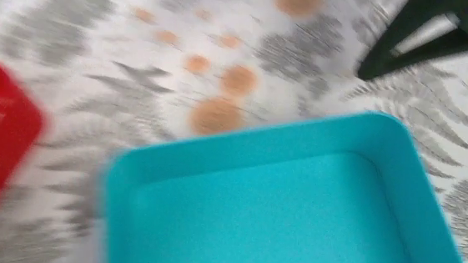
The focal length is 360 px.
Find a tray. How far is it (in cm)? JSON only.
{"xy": [290, 209], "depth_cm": 25.4}
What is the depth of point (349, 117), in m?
0.224
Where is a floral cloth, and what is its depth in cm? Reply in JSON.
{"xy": [153, 59], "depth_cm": 31.6}
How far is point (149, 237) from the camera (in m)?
0.253
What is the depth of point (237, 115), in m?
0.289
